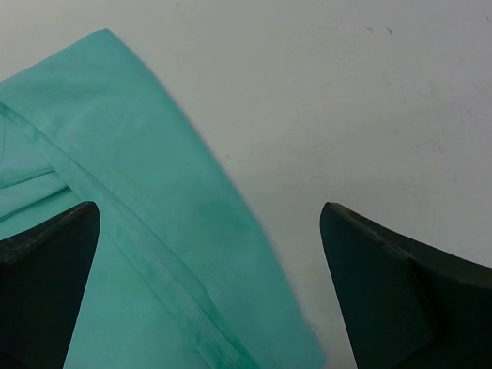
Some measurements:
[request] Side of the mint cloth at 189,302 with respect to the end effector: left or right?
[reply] left
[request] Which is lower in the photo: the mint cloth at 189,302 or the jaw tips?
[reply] the mint cloth at 189,302
